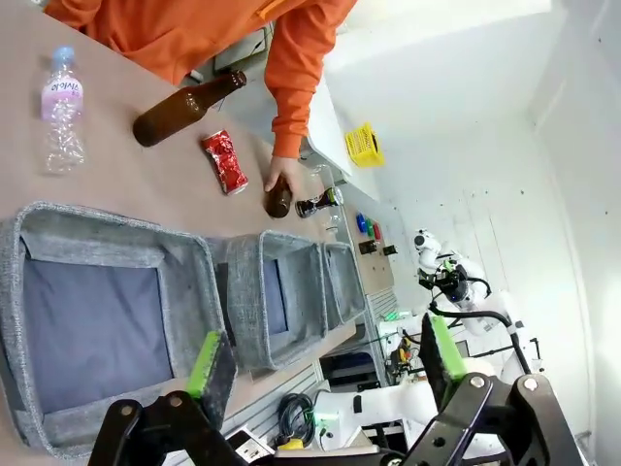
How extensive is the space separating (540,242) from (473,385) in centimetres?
372.3

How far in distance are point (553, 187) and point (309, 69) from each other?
3.366 m

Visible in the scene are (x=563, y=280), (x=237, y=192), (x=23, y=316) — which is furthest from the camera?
(x=563, y=280)

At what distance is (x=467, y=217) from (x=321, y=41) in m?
3.125

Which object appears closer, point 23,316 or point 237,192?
point 23,316

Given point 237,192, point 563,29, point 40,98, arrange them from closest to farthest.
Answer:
1. point 40,98
2. point 237,192
3. point 563,29

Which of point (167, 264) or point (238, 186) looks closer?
point (167, 264)

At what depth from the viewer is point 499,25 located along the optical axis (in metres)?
1.779

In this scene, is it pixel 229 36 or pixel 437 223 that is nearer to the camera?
pixel 229 36

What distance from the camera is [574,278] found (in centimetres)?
286.3

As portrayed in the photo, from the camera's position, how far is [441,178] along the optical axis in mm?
3483

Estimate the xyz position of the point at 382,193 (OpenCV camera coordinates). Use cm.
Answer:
(77.2, -48.1, 374.5)

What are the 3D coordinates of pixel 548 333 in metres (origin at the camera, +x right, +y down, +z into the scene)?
(2.438, 0.979, 2.958)

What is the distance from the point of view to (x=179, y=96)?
44.5 centimetres

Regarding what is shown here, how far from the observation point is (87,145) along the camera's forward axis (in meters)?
0.389

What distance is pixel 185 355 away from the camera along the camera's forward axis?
45.3cm

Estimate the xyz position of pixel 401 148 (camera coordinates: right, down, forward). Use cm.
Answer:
(96.9, -97.2, 364.1)

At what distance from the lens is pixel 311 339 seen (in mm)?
722

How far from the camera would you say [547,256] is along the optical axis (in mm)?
3005

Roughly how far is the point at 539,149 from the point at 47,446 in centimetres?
401.2

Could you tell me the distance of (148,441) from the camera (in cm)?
8.6

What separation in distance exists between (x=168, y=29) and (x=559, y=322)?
3.887m

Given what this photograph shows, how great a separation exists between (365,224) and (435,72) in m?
1.265
